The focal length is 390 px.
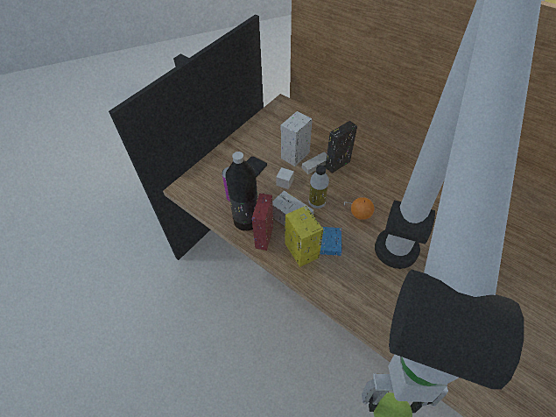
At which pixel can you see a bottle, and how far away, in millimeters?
(319, 187), 1225 millimeters

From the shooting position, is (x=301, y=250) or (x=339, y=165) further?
(x=339, y=165)

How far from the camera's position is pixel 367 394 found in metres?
0.59

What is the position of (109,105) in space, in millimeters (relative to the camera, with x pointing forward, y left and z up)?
(2644, 1196, 732)

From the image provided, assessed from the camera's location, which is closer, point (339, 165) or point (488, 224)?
point (488, 224)

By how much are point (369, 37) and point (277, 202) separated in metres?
0.65

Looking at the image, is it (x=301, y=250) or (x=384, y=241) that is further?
(x=384, y=241)

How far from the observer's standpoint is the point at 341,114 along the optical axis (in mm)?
1647

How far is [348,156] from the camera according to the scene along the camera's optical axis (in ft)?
4.59

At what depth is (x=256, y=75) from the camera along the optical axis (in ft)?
5.43

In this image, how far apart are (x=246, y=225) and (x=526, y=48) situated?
0.87 meters

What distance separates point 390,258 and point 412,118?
57.5 centimetres

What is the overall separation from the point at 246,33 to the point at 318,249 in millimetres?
885

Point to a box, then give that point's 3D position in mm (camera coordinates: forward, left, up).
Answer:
[263,221], at (1086, 44, -35)

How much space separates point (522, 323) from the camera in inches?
15.68

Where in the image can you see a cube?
(285,178)

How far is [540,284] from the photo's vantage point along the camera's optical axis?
45.47 inches

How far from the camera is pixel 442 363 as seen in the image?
1.355 ft

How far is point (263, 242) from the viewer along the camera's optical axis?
46.52 inches

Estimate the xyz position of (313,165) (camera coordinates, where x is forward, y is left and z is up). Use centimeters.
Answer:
(139.4, -12.3, 15.7)
